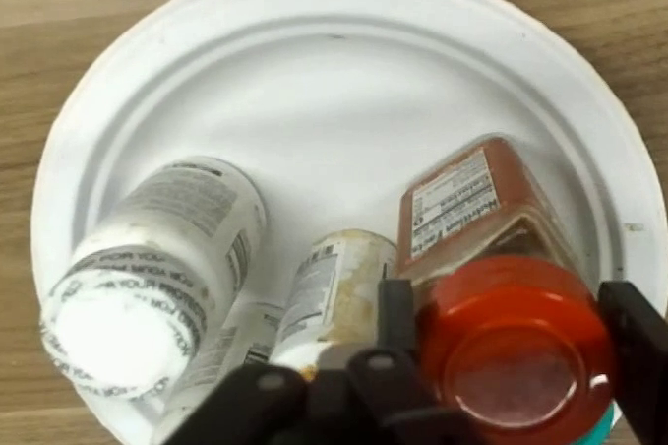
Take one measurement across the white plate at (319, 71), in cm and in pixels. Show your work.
True span ≈ 18.4 cm
Opposite edges: (52, 127), (640, 138)
Span in the image = √((640 − 52)² + (138 − 127)²) = 588 px
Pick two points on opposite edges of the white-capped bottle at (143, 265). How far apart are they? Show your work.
True span ≈ 4.3 cm
Opposite edges: (95, 226), (219, 327)
Span in the image = √((219 − 95)² + (327 − 226)²) = 160 px
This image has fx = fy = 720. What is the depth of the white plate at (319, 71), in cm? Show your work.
Distance = focal length × true span / span in the image = 720 × 18.4 / 588 = 22.5 cm
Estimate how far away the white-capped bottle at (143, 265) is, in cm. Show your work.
Distance = focal length × true span / span in the image = 720 × 4.3 / 160 = 19.4 cm
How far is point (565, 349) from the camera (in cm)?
15.0
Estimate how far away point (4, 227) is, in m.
0.269
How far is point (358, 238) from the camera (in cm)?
25.0
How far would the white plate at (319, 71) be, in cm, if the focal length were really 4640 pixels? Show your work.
Distance = focal length × true span / span in the image = 4640 × 18.4 / 588 = 145.2 cm
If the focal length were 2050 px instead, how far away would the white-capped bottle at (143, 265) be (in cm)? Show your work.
Distance = focal length × true span / span in the image = 2050 × 4.3 / 160 = 55.1 cm
